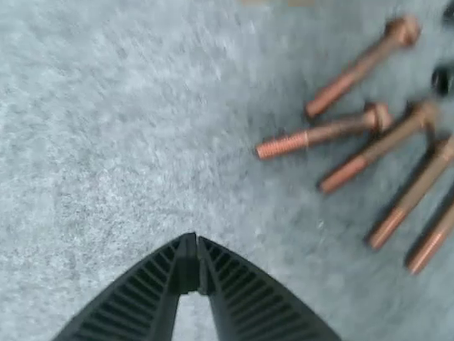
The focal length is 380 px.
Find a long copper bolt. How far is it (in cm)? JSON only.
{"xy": [375, 118], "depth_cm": 20.1}
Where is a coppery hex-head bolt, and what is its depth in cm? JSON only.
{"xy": [451, 149], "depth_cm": 19.8}
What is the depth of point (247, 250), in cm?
21.8
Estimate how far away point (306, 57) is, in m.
0.22
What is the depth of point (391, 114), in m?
0.21
